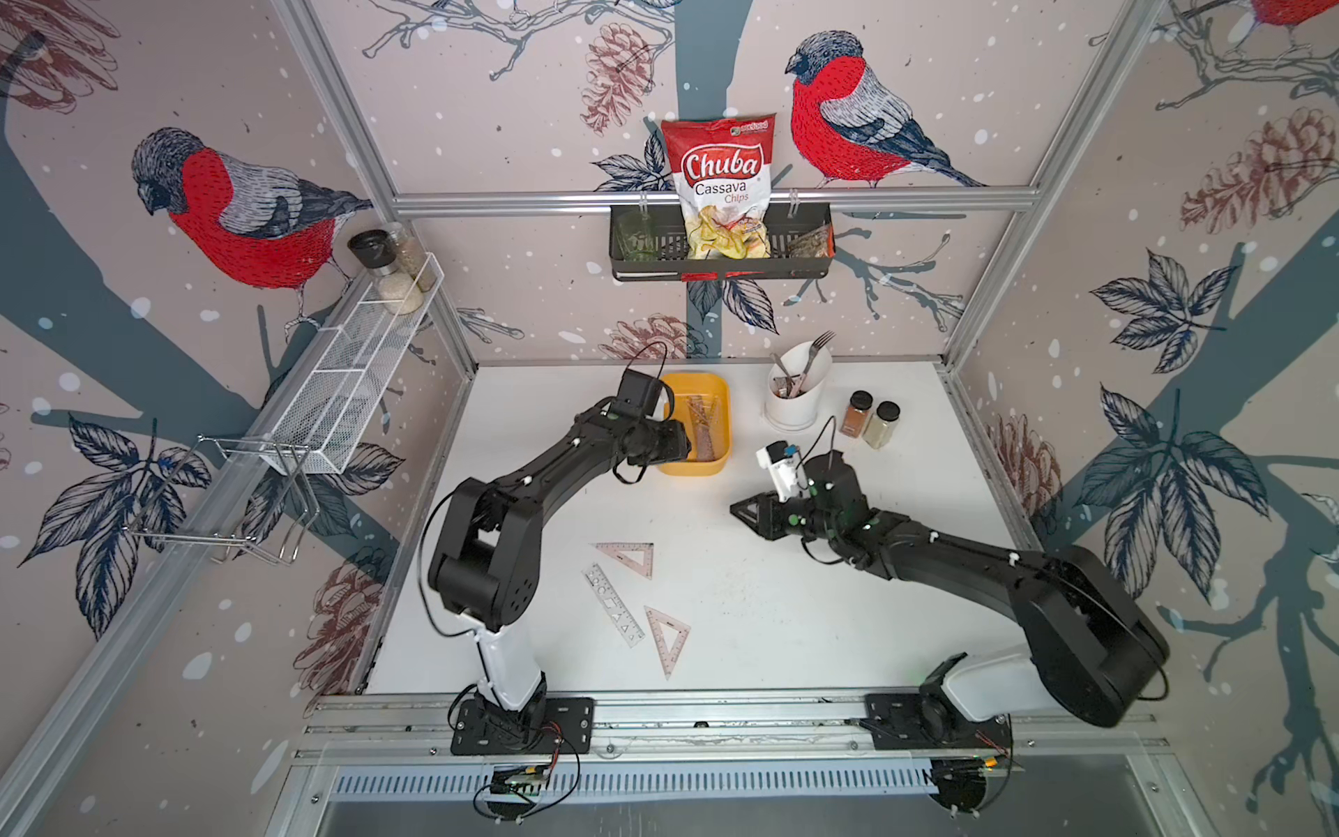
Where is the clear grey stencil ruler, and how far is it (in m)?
(704, 623), 0.846 m
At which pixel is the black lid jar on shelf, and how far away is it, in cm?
(376, 249), 78.8 cm
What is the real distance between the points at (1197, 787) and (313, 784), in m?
1.222
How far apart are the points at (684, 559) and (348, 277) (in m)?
0.756
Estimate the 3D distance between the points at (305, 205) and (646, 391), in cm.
59.6
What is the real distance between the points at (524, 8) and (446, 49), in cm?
13.8
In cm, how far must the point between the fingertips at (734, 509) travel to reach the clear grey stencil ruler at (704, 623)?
19.7
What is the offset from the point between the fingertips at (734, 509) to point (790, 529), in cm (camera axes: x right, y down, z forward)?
7.4, 1.0, -9.3
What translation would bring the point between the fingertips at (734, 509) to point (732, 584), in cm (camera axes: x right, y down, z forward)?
0.0, 13.9, 3.3
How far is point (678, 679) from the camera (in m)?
0.793
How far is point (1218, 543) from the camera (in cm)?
65.6
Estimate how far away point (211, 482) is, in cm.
61.2
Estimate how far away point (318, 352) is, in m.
0.750
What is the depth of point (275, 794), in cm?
70.3
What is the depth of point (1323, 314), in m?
0.538
